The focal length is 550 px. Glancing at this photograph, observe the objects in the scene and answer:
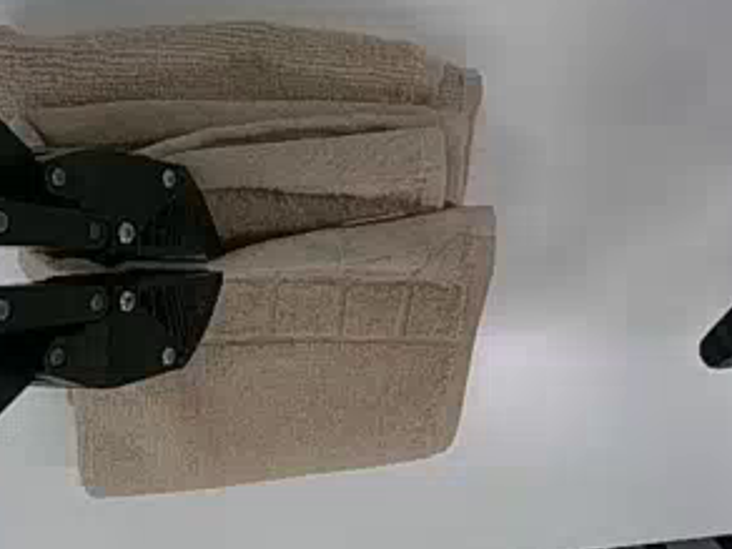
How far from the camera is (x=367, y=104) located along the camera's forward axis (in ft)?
0.72

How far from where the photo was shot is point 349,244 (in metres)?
0.23

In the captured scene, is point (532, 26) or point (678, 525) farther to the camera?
point (678, 525)

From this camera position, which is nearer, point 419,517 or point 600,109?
point 600,109

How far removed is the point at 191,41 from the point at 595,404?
0.33m

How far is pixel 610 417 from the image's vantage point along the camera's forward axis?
0.38 metres

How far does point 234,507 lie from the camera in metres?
0.35

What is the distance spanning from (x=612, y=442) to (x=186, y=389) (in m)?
0.32

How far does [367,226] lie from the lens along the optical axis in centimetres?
23.1

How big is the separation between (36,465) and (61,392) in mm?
50

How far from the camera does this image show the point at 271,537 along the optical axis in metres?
0.37

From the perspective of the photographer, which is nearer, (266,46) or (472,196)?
(266,46)

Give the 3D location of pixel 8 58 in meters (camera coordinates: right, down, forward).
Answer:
(-0.123, -0.075, 0.195)

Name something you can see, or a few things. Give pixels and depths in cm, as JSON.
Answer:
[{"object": "towel", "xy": [279, 404], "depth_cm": 25.5}]

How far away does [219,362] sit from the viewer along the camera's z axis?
0.799 ft

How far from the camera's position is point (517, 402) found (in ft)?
1.16

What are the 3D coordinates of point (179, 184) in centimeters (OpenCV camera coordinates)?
(-6.2, -3.0, 18.5)

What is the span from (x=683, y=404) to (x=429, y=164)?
307 millimetres
